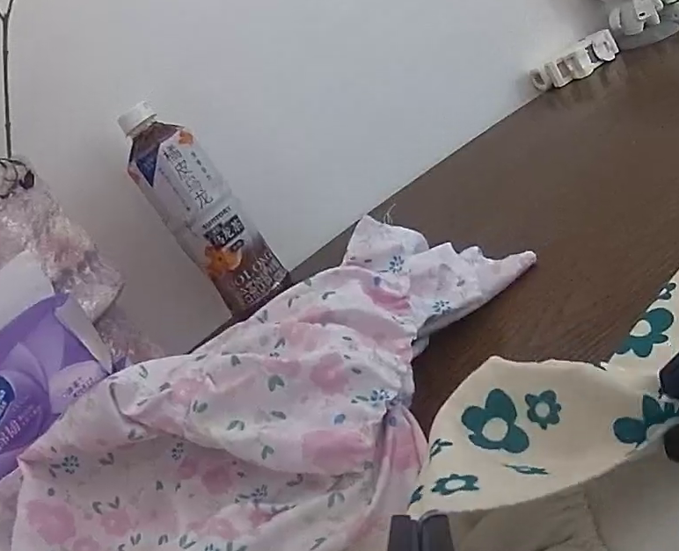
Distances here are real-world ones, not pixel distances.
Distance of point [503, 448] relative to point [430, 379]? Use a full sentence.
Answer:
The real-world distance between point [430, 379] and point [503, 448] is approximately 142 mm.
What distance is point [592, 390] from the camera at? Use a full sentence.
Answer:
From where the picture was taken, point [592, 390] is about 204 mm away.
depth of point [503, 448]
Use a full sentence.
Answer:
The estimated depth of point [503, 448] from the camera is 197 mm.
If I'm looking through this camera, how far away is point [430, 379]? Tell me briefly.
Answer:
Measured from the camera, point [430, 379] is 339 mm away.
Give me the depth of point [382, 111]. Tell me briefly.
Answer:
The camera is separated from point [382, 111] by 655 mm.
How much distance separates the camera from point [430, 267]? Tell me briefly.
Answer:
The scene depth at point [430, 267] is 362 mm.
How far does the camera sit from point [524, 402]? Tell me briefly.
Answer:
Looking through the camera, point [524, 402] is about 206 mm away.
